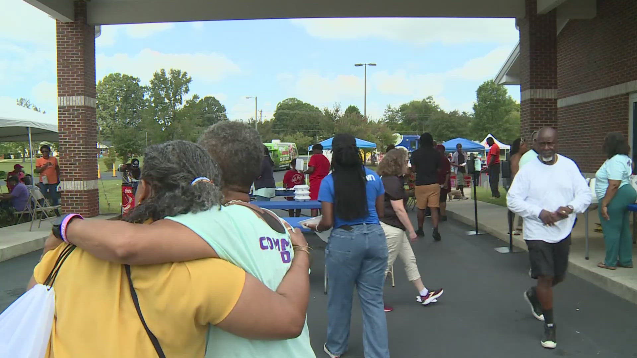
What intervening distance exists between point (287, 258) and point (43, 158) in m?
14.1

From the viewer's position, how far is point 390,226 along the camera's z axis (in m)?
5.14

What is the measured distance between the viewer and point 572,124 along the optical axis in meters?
13.7

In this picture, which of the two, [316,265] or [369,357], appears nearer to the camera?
[369,357]

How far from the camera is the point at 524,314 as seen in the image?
5152mm

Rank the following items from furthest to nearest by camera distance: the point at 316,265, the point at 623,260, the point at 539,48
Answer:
the point at 539,48
the point at 316,265
the point at 623,260

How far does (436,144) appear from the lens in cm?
1266

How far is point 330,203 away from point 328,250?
411 millimetres

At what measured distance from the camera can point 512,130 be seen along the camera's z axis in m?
67.3

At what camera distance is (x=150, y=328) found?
1367 millimetres

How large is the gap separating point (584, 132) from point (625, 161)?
7.87 m

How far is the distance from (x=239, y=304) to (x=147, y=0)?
12146 millimetres

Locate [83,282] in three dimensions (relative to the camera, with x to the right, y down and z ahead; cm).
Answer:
(-66, 29, 137)

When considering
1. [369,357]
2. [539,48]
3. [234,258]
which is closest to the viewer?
[234,258]

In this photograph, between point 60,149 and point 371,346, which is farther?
point 60,149

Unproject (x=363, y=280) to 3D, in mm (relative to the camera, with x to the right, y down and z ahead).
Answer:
(364, 818, 3904)

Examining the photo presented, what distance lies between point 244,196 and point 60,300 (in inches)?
29.5

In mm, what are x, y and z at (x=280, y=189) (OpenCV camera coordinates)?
(-925, 244, 11711)

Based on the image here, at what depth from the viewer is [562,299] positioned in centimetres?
560

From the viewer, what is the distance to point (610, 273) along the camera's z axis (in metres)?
6.10

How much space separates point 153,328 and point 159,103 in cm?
4177

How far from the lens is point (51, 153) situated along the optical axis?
14.1 m

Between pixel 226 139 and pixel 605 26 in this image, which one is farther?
pixel 605 26
